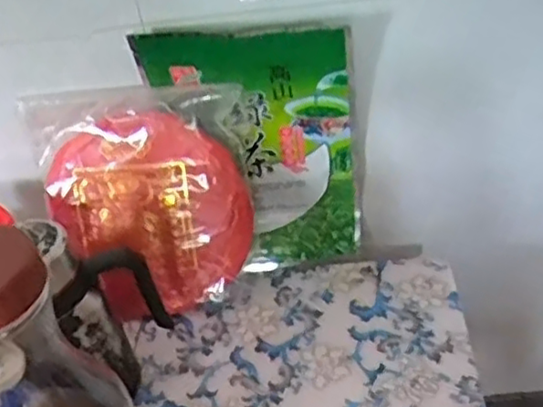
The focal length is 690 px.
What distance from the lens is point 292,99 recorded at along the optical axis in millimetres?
593

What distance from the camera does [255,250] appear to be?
2.160 feet

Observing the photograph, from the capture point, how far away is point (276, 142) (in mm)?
625

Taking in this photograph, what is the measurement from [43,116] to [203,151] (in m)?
0.14

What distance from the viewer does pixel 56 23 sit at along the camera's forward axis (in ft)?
1.84

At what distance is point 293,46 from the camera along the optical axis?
54.4 cm

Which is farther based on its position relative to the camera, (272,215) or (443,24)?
(272,215)

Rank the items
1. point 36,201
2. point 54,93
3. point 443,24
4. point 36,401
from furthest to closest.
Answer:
point 36,201
point 54,93
point 443,24
point 36,401

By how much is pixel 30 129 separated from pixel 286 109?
22.5 centimetres

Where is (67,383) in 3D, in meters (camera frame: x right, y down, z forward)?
(-0.117, 0.104, 0.403)

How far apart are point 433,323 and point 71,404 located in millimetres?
322

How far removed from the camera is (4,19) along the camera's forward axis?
560 mm

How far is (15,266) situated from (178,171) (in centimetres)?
26.1

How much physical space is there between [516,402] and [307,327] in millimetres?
384

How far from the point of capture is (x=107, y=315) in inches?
21.66

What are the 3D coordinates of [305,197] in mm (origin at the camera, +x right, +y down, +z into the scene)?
(32, -6, 658)

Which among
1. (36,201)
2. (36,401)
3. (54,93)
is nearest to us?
(36,401)

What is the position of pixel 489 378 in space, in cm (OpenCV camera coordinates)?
(29.6, 23.7, 92.5)

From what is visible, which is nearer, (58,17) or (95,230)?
(58,17)

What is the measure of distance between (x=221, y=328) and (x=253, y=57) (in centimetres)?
24.6

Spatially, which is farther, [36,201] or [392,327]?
[36,201]

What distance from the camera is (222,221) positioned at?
0.62 meters

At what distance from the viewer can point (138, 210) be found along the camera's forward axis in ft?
2.01
